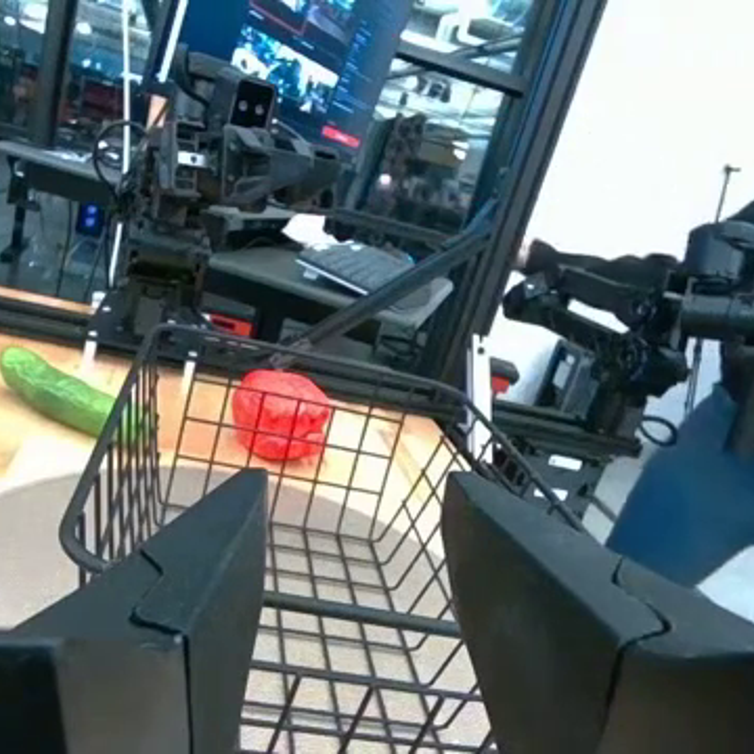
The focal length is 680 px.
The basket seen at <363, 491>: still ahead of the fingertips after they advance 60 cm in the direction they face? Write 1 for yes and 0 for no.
0

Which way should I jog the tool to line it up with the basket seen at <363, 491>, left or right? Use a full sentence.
With the gripper as reference, the basket seen at <363, 491> sits to the right.

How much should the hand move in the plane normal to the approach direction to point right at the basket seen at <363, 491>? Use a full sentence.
In the gripper's own frame, pointing the fingers straight at the basket seen at <363, 491> calls for a shift of 4.1 cm to the right and 21.2 cm down.

